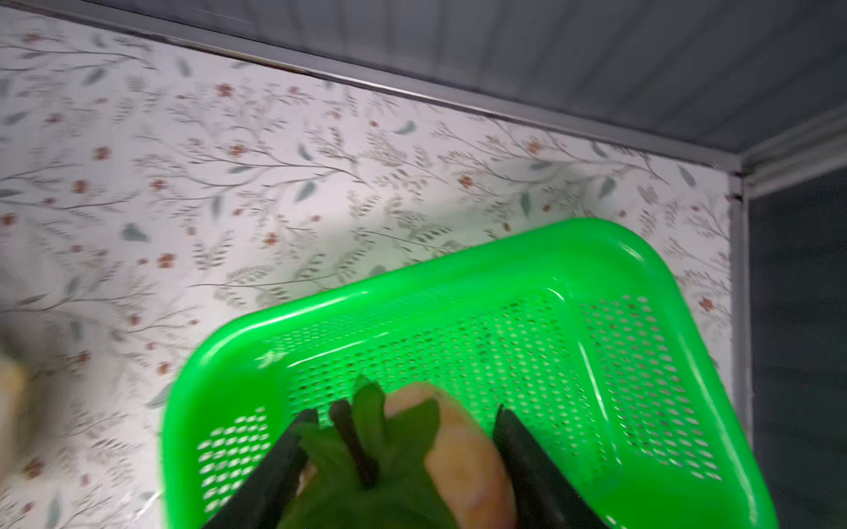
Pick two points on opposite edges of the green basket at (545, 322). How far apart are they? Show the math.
Actual size ≈ 37.0 cm
Opposite edges: (181, 374), (717, 374)
Size in the image = 717 − 181 = 536 px
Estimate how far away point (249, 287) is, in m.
0.307
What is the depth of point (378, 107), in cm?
35.2
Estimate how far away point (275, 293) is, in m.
0.307
